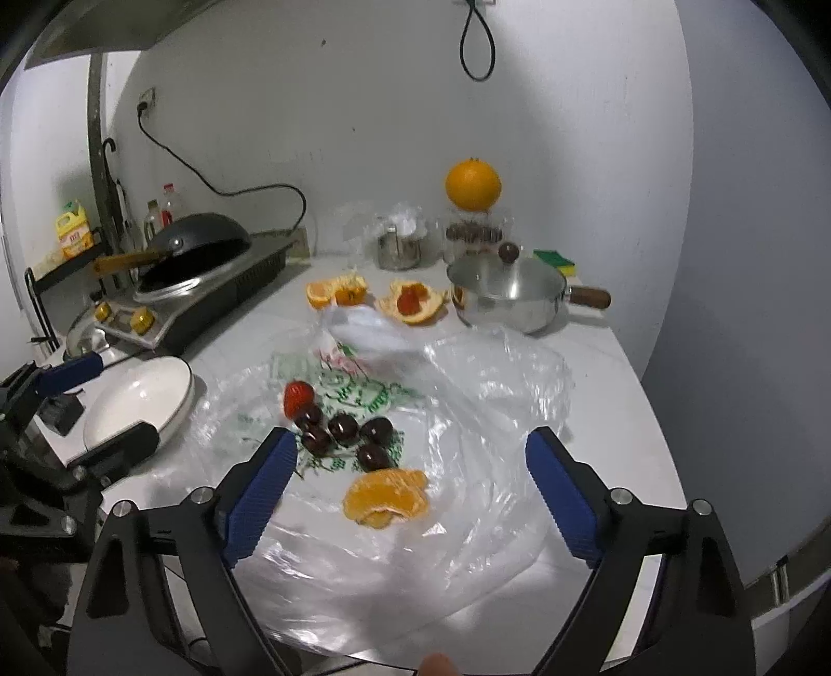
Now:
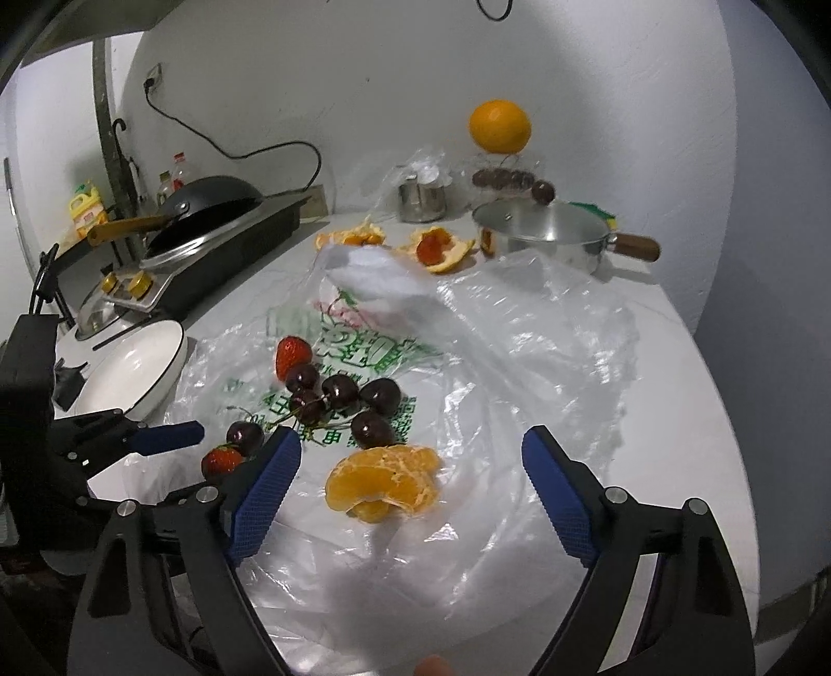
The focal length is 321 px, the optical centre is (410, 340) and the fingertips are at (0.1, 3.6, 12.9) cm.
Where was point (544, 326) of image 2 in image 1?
[504, 377]
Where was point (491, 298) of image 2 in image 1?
[464, 356]
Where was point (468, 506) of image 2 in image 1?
[452, 511]
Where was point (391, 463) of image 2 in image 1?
[394, 481]
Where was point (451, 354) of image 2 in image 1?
[431, 397]
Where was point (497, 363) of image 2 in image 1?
[468, 404]
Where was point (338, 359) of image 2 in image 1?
[336, 400]
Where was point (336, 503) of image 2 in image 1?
[352, 513]
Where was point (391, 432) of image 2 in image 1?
[388, 459]
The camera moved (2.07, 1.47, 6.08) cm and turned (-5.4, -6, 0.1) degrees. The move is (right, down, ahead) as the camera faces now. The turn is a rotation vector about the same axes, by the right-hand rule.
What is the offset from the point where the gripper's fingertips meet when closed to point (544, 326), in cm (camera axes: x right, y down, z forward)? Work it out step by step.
In image 1: (504, 377)
Lens distortion: too large to triangulate
Depth by eye ≈ 15.8 cm
Right of the camera ≈ 7.0 cm
Down from the camera ≈ -0.7 cm
From the fingertips = (right, down, depth) − fingertips = (7.0, -0.7, 15.8) − (0.1, 3.6, 12.9) = (6.9, -4.3, 2.9) cm
Between the fingers? no
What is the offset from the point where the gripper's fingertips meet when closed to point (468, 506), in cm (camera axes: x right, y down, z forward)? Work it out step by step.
In image 1: (452, 511)
Lens distortion: too large to triangulate
Depth by eye ≈ 16.0 cm
Right of the camera ≈ 3.2 cm
Down from the camera ≈ 9.3 cm
From the fingertips = (right, down, depth) − fingertips = (3.2, 9.3, 16.0) − (0.1, 3.6, 12.9) = (3.1, 5.7, 3.1) cm
Between the fingers? no
